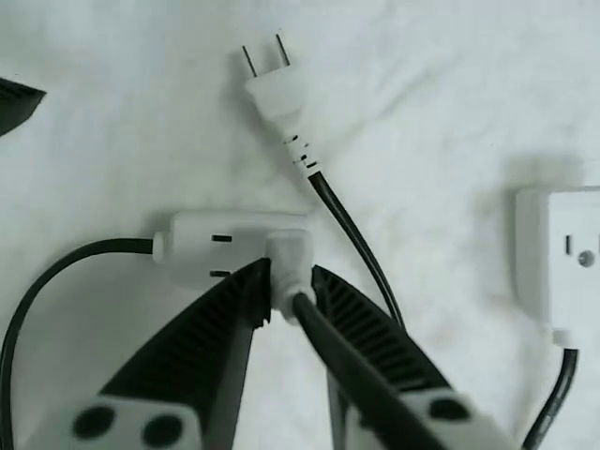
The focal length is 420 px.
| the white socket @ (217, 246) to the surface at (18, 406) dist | 99 millimetres |
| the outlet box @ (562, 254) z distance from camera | 143 millimetres |
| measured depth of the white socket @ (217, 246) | 149 millimetres |
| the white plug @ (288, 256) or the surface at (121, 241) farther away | the surface at (121, 241) |
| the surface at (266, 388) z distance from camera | 162 millimetres |
